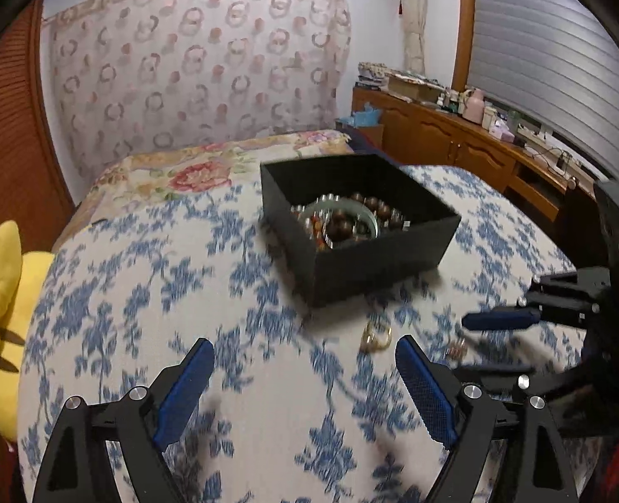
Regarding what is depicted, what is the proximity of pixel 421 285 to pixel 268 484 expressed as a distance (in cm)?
18.3

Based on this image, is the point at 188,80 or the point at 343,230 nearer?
the point at 343,230

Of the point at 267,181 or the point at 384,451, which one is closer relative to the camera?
the point at 384,451

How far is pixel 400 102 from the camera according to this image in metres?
1.519

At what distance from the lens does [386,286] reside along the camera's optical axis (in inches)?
7.74

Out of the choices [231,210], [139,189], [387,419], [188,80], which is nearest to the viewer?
[387,419]

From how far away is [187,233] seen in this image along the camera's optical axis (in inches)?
9.20

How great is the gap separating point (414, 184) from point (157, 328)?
0.246 metres

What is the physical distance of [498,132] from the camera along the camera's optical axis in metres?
1.033

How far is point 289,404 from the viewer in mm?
127

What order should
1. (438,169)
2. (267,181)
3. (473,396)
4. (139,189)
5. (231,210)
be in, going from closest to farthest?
(473,396)
(267,181)
(231,210)
(438,169)
(139,189)

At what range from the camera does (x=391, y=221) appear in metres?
0.218

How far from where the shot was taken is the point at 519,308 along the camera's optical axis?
0.428 feet

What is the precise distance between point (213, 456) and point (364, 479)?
0.083 metres

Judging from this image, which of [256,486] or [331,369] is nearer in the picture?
[256,486]

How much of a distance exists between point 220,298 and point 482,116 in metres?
1.787

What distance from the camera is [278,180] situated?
235 millimetres

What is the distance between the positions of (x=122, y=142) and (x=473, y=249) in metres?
2.135

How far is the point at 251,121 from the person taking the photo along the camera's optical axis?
1815 mm

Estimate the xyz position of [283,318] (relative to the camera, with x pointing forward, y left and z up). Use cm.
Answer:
(17.1, 1.8, -4.5)

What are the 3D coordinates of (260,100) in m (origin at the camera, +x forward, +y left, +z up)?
(1.720, 0.372, 1.178)

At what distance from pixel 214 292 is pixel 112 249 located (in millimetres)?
144

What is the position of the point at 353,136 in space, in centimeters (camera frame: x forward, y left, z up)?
(132.4, -24.4, 64.7)
